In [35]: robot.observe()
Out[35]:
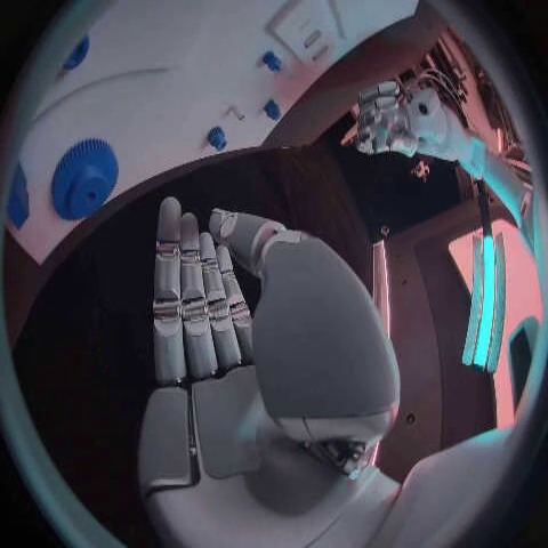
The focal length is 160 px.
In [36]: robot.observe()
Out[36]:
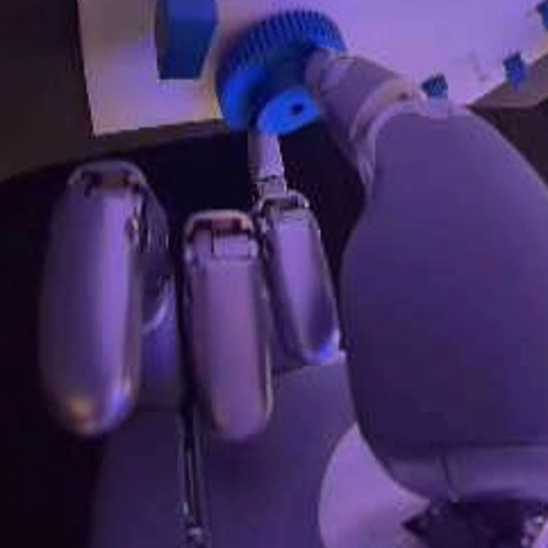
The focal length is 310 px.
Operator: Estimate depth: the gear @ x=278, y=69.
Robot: 104 millimetres
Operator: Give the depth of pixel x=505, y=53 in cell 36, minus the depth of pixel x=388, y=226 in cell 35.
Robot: -1939 millimetres
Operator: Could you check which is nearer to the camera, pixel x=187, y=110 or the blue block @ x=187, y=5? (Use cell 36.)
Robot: the blue block @ x=187, y=5
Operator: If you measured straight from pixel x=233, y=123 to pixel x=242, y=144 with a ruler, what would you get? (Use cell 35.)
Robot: 72 millimetres
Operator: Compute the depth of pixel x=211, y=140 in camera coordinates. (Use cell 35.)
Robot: 160 millimetres
